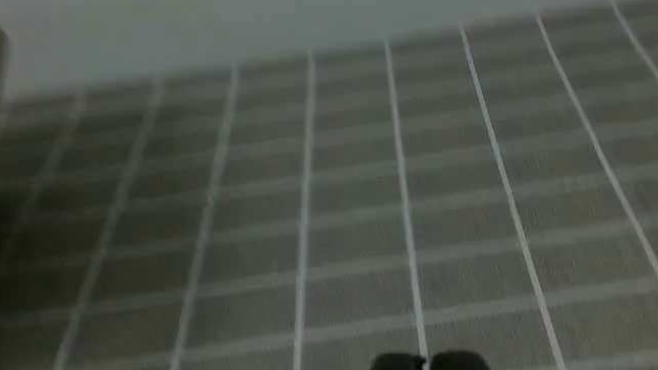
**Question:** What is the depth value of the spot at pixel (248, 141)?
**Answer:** 55.1 cm

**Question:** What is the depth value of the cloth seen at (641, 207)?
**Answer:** 43.7 cm

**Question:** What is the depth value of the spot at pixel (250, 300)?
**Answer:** 43.1 cm

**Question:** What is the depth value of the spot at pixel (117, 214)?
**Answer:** 51.8 cm

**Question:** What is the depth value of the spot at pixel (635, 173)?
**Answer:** 45.9 cm

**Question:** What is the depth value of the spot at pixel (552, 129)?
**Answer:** 50.3 cm

